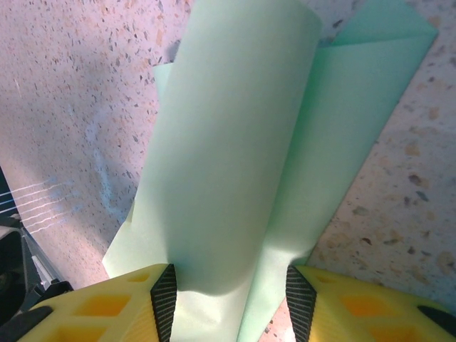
- How far away from the fingertips is the paper at x=229, y=154? Round it. Tell me briefly.
- Measured at the fingertips, my distance to the paper at x=229, y=154 is 0.04m.
